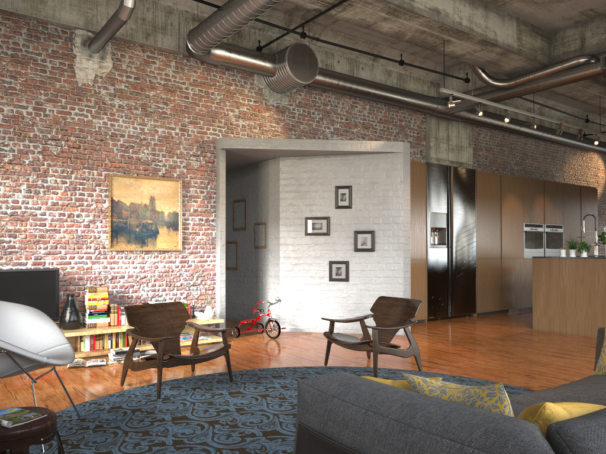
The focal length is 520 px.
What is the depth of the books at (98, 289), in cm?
349.9
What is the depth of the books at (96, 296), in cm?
349.0
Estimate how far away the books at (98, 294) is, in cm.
349.7
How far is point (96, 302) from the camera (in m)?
3.478
